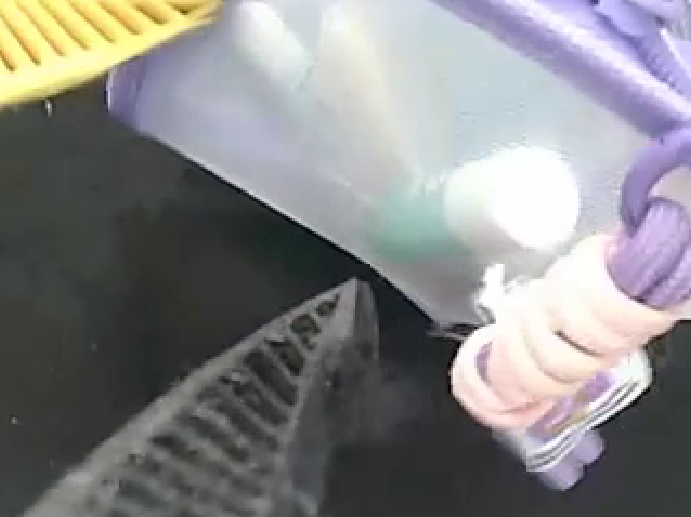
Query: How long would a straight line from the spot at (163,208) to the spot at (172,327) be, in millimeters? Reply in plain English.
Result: Measured in 3D, the distance from the spot at (163,208) to the spot at (172,327) is 39 mm.
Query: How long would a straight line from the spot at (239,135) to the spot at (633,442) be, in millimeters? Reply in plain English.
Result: Measured in 3D, the distance from the spot at (239,135) to the spot at (633,442) is 162 mm.
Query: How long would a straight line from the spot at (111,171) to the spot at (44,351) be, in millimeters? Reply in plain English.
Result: Measured in 3D, the distance from the spot at (111,171) to the spot at (44,351) is 58 mm.
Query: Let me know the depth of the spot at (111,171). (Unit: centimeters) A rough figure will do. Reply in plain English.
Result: Seen from the camera, the spot at (111,171) lies at a depth of 31 cm.
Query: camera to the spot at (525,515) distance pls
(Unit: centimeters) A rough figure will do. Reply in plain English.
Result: The spot at (525,515) sits 29 cm from the camera.
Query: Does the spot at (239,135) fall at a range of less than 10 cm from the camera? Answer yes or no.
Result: No.
